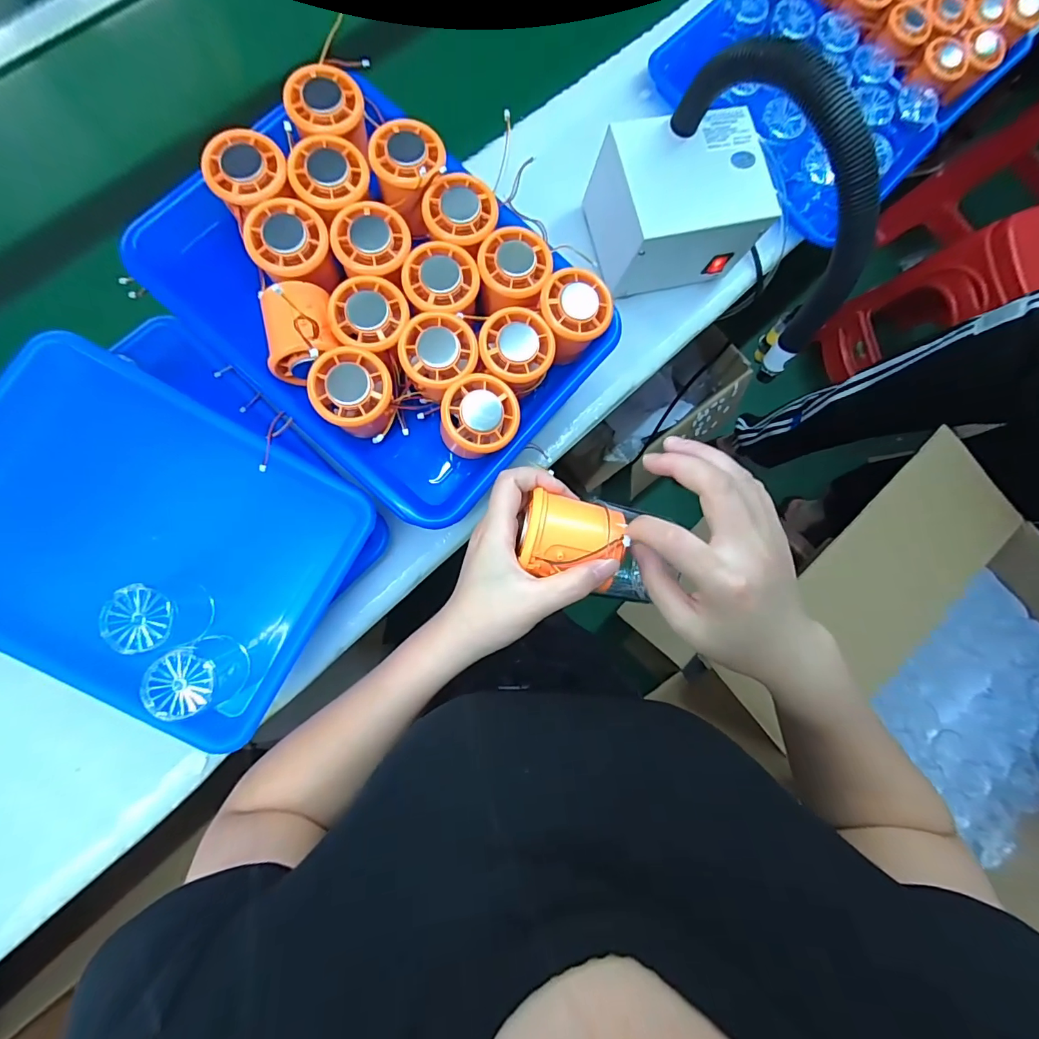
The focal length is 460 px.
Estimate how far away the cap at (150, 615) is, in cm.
39.6
